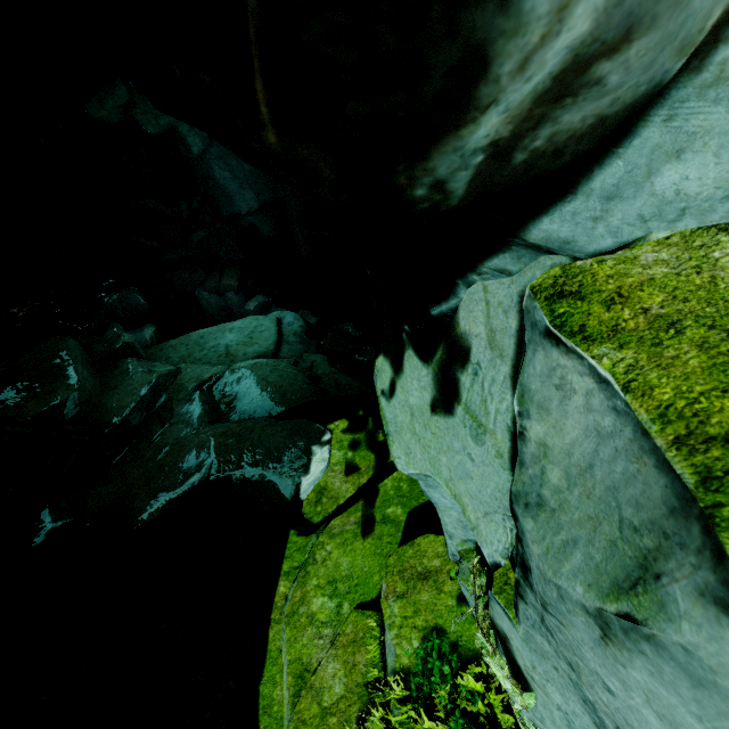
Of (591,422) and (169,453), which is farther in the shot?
(169,453)

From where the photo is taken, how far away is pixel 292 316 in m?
13.8

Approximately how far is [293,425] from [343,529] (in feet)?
9.79

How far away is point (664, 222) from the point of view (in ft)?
3.61

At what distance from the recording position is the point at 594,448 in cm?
103

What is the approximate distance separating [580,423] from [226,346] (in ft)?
42.4

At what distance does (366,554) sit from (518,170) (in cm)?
600

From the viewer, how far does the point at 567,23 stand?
47 centimetres

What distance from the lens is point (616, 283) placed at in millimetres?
1035

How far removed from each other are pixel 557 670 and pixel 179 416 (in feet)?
34.0

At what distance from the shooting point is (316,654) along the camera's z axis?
497 cm

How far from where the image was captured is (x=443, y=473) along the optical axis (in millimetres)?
2754

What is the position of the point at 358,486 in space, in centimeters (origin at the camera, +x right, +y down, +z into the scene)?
(-12, 237, 705)

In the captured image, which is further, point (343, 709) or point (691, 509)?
point (343, 709)

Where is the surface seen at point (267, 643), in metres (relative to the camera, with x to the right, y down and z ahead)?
(-1.43, 4.08, 5.34)

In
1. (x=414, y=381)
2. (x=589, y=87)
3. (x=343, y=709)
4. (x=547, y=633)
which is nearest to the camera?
(x=589, y=87)

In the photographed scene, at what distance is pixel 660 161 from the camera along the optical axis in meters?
0.98

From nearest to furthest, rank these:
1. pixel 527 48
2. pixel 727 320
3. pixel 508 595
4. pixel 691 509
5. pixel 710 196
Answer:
pixel 527 48 → pixel 691 509 → pixel 727 320 → pixel 710 196 → pixel 508 595

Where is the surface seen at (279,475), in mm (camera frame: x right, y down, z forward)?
(-1750, 2290, 7516)

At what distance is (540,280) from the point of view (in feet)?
3.80

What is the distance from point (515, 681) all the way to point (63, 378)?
44.0ft

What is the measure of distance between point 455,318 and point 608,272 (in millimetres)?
1258

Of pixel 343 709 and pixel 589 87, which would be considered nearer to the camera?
pixel 589 87
